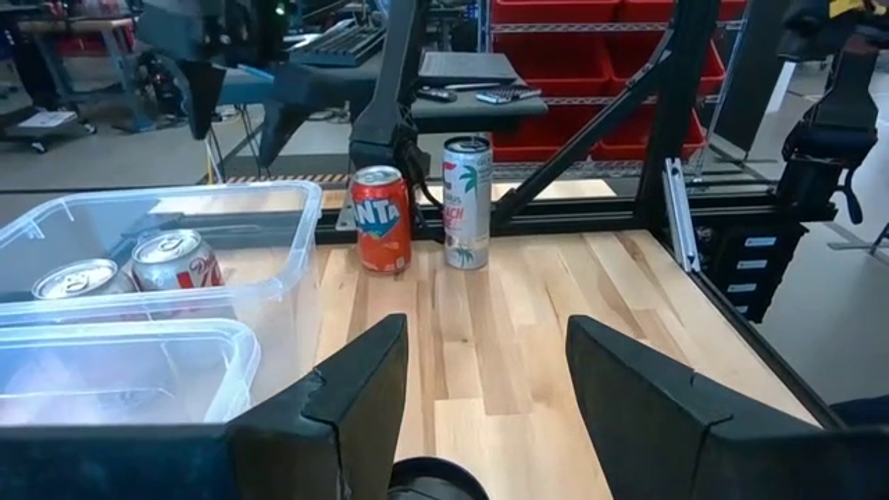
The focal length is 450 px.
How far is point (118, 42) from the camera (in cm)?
381.7
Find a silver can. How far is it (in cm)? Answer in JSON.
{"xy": [88, 278], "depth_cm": 34.6}
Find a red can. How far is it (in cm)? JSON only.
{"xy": [378, 182], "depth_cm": 50.1}
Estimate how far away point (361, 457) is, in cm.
6.8
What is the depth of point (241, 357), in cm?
24.3
